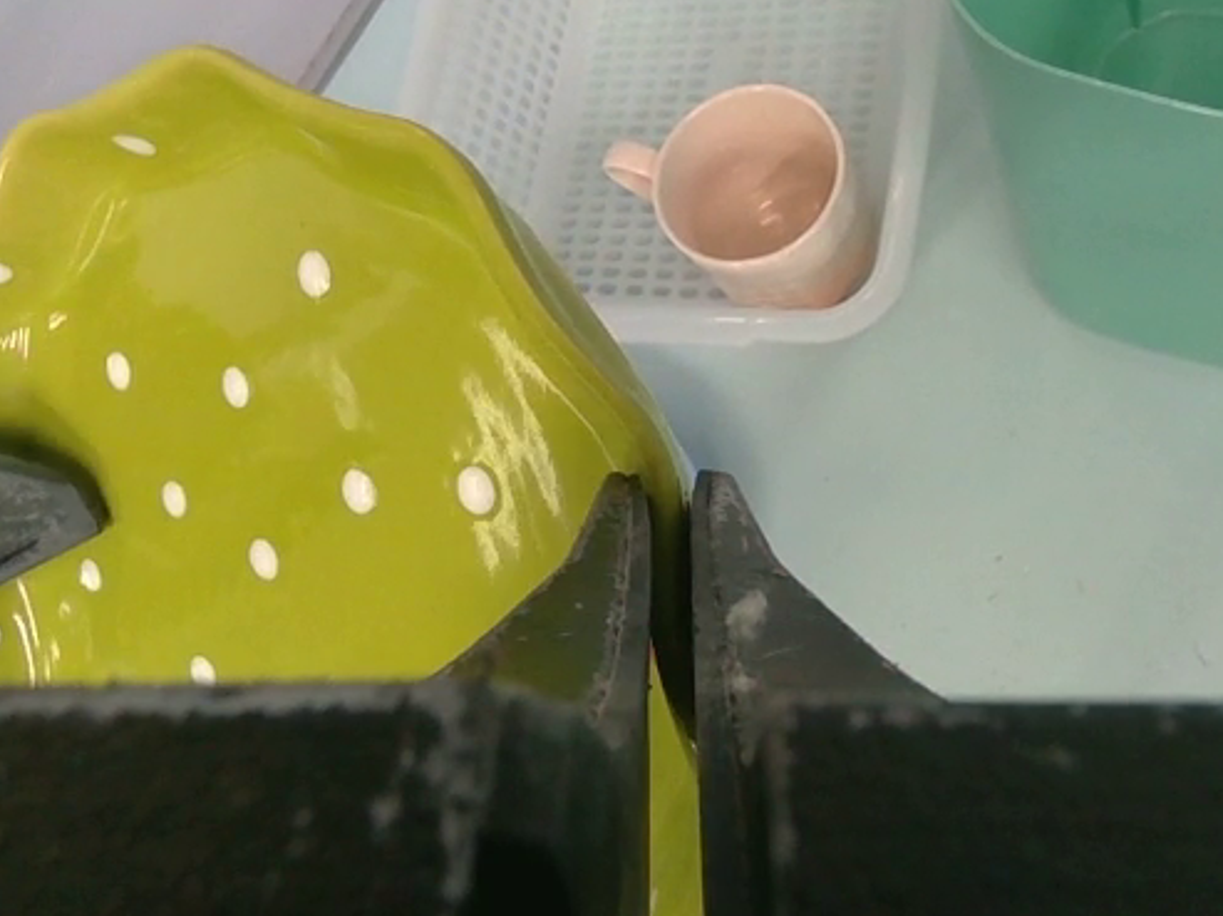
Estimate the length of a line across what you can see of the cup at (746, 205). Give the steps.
Real size ≈ 8.8 cm
Edges: (691, 256), (833, 125)
Apparent size = √((833 − 691)² + (256 − 125)²) = 193 px
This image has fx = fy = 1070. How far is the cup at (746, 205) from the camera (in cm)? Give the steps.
Depth = focal length × real size / apparent size = 1070 × 8.8 / 193 = 48.8 cm
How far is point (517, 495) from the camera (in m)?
0.165
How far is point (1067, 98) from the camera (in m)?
0.272
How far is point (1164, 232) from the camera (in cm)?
33.0
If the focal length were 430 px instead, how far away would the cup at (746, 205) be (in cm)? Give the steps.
Depth = focal length × real size / apparent size = 430 × 8.8 / 193 = 19.6 cm
